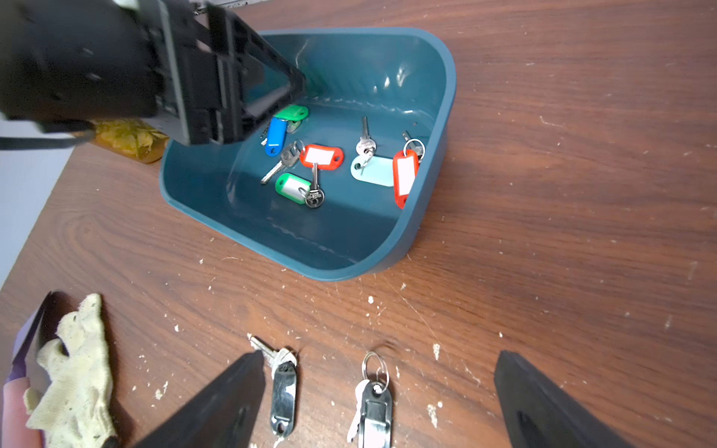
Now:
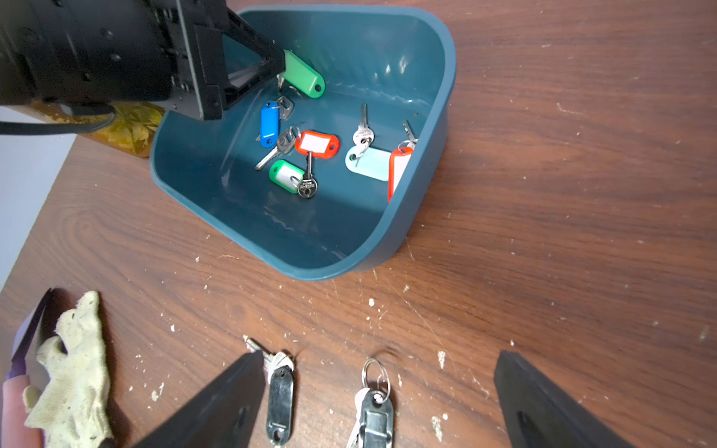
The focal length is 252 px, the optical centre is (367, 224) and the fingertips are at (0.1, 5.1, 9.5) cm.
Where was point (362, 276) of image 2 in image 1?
[362, 275]
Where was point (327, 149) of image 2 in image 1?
[332, 161]
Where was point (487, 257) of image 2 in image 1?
[478, 256]
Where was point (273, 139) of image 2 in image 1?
[277, 149]
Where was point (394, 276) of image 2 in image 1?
[392, 274]
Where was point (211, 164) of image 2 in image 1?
[216, 180]
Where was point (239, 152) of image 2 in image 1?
[244, 168]
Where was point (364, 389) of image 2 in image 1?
[364, 380]
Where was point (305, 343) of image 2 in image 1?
[307, 339]
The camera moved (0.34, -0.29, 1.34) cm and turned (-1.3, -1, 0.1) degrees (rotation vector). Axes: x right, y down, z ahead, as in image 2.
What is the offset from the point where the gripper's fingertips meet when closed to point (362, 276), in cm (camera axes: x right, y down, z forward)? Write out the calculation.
In image 1: (362, 275)
Lens distortion: small
Corrected for the turn = (362, 275) rotated by (1.3, 1, -0.1) degrees = (366, 269)
Parallax in y = 269 - 276 = -7 px, too small to triangulate
Estimated depth: about 19.5 cm
Right of the camera: about -0.4 cm
Down from the camera: about 3.7 cm
From the fingertips = (right, down, depth) - fingertips = (-0.4, 3.7, 19.5) - (0.1, 5.1, 9.5) = (-0.5, -1.4, 10.0) cm
Between the fingers? no
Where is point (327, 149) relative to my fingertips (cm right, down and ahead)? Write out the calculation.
In image 1: (332, 161)
Lens distortion: small
Corrected for the turn = (332, 161) rotated by (1.3, 1, -0.1) degrees = (336, 155)
Parallax in x = 336 - 327 = 9 px, too small to triangulate
Estimated depth: about 23.3 cm
Right of the camera: about -3.7 cm
Down from the camera: about -6.4 cm
From the fingertips = (right, down, depth) - fingertips = (-3.7, -6.4, 23.3) - (0.1, 5.1, 9.5) = (-3.8, -11.5, 13.8) cm
Between the fingers? no
